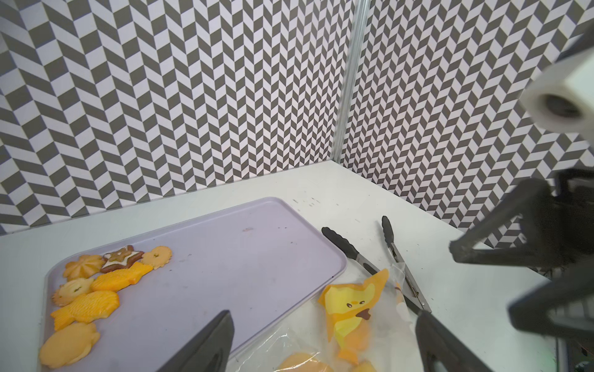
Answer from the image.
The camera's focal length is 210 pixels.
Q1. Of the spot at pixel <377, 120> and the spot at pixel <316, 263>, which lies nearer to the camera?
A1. The spot at pixel <316, 263>.

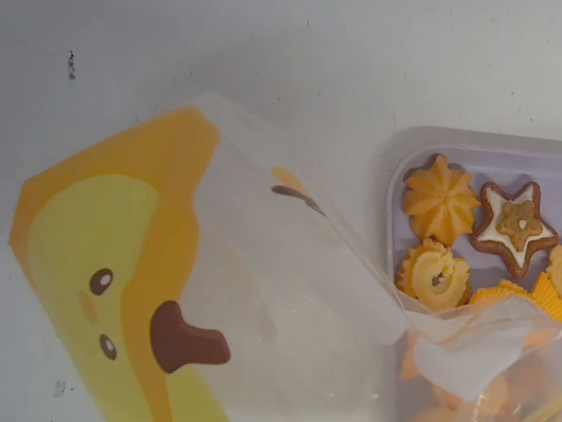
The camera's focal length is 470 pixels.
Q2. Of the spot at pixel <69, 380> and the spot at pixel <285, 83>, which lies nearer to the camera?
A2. The spot at pixel <69, 380>.

